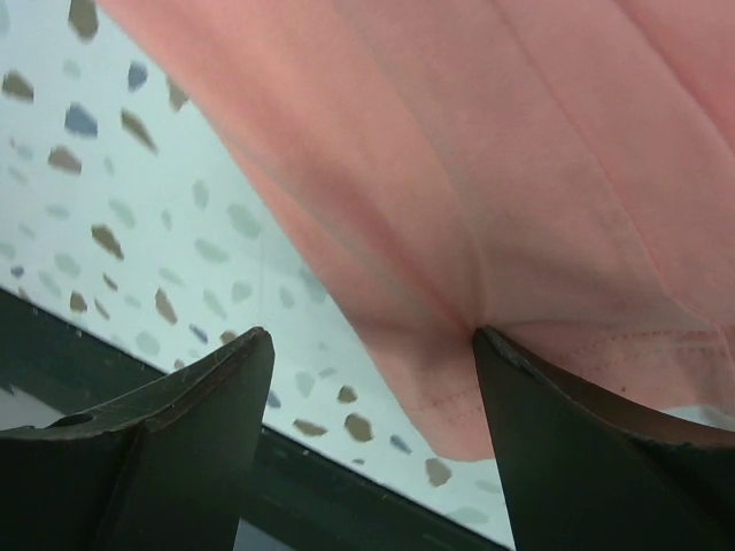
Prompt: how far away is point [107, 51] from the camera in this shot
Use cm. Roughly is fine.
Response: The depth is 15 centimeters.

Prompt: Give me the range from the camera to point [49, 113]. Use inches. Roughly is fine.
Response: I'd estimate 7 inches.

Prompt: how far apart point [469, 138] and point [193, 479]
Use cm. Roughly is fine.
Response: About 10 centimeters, straight-line.

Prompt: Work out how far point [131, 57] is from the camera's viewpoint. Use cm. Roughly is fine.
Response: Somewhere near 15 centimeters.

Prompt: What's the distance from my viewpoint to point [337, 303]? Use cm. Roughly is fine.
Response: Maybe 17 centimeters.

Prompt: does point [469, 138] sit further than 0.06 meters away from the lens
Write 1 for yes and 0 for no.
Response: 1

